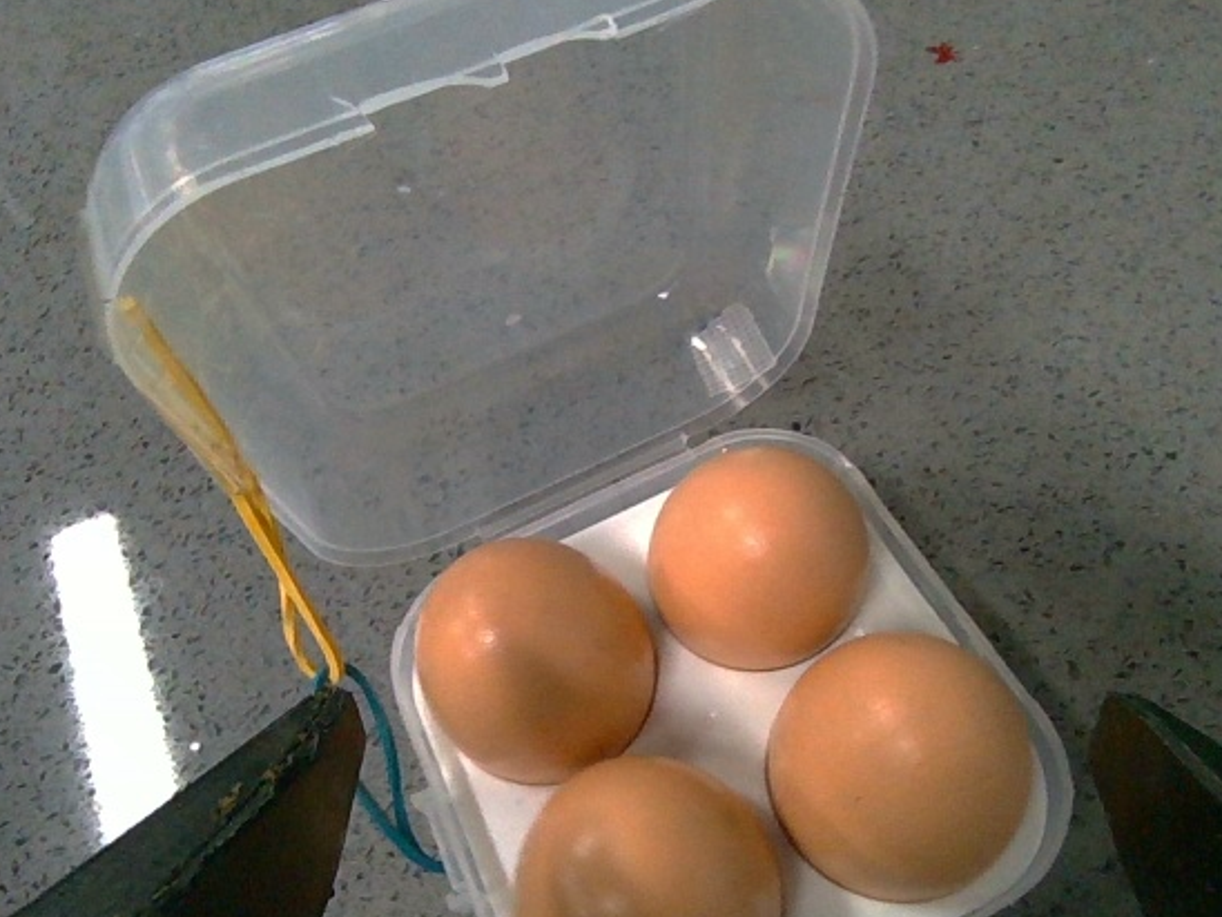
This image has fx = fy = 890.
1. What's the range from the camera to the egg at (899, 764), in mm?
The depth is 129 mm.
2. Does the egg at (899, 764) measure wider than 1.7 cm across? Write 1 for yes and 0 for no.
1
